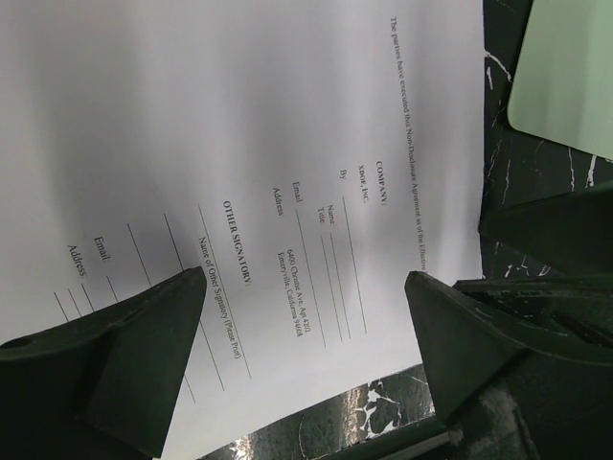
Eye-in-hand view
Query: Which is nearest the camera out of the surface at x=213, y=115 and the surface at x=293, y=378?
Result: That would be the surface at x=213, y=115.
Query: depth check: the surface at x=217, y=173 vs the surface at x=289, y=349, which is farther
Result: The surface at x=289, y=349.
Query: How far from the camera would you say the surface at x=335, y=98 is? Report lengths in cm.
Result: Approximately 15.6 cm.
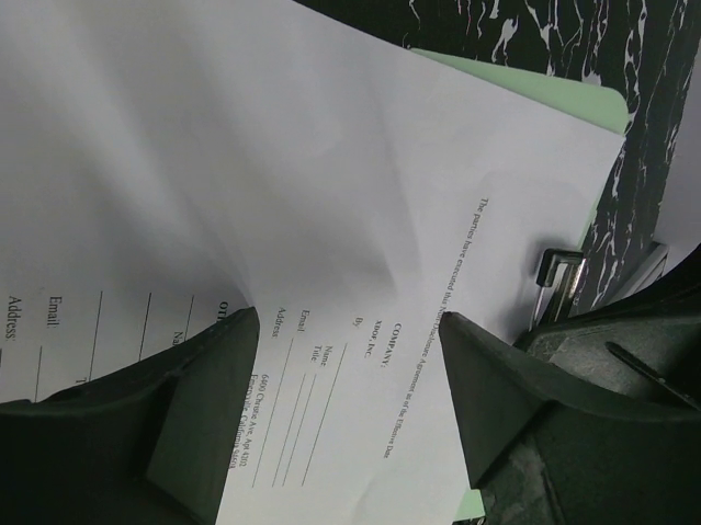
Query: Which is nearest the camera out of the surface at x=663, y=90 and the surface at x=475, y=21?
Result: That would be the surface at x=475, y=21.
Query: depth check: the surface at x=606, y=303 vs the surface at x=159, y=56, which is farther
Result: The surface at x=606, y=303.
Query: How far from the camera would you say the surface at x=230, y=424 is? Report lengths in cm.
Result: Approximately 12.4 cm.
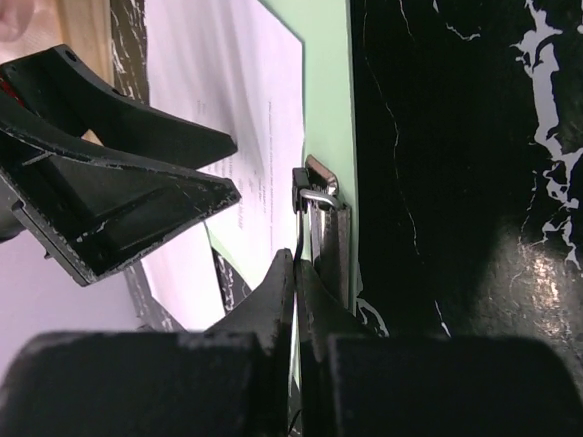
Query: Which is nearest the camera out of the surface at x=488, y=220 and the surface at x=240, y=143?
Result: That would be the surface at x=488, y=220.
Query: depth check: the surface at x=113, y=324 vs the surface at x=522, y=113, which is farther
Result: The surface at x=113, y=324.
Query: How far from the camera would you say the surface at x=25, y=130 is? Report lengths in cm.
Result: Approximately 15.4 cm.
